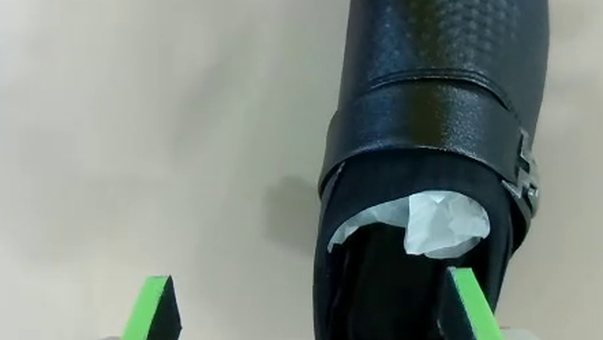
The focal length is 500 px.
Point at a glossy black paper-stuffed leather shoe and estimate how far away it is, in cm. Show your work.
Location: (446, 44)
Edges: (336, 114), (533, 140)
Span in the image = sqrt((533 - 336)^2 + (140 - 114)^2) = 199 px
True span: about 6.6 cm
Depth = focal length * true span / span in the image = 500 * 6.6 / 199 = 16.6 cm
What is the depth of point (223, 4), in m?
0.240
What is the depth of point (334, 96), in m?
0.235
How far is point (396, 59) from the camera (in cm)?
15.5
